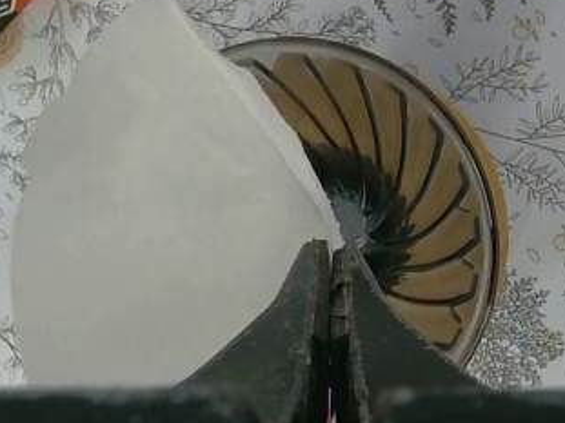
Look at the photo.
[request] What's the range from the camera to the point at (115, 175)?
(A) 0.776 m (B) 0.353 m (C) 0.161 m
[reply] (C) 0.161 m
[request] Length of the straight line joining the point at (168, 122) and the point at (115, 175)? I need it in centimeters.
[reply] 1.7 cm.
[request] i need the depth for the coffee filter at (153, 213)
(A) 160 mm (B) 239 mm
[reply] (A) 160 mm
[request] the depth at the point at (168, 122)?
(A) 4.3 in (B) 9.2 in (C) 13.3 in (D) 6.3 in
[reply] (D) 6.3 in
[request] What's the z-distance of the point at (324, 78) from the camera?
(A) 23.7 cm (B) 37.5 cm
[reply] (A) 23.7 cm
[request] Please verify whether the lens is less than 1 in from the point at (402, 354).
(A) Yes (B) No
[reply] (B) No
